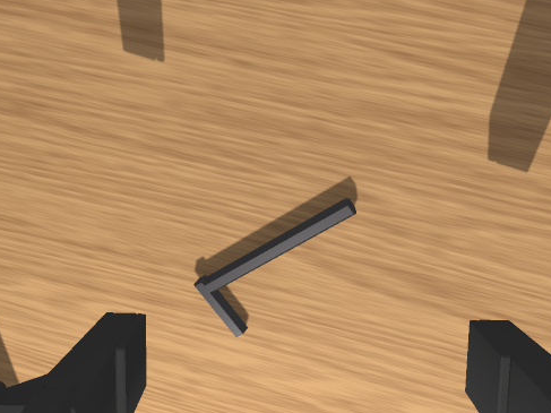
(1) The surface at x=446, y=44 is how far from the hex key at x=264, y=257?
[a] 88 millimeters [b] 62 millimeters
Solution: a
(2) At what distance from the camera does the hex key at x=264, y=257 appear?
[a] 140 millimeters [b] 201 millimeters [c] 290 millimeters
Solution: b
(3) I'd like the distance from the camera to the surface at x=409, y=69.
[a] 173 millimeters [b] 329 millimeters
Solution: a
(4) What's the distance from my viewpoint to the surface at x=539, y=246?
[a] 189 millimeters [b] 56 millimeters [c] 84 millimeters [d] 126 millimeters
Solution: a
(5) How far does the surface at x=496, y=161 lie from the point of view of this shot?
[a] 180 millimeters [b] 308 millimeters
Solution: a
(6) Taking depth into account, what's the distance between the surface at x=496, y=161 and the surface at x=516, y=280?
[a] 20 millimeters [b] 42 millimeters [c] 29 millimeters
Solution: b
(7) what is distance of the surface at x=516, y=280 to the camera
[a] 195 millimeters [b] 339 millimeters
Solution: a
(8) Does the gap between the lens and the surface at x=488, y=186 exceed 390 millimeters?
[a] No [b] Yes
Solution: a
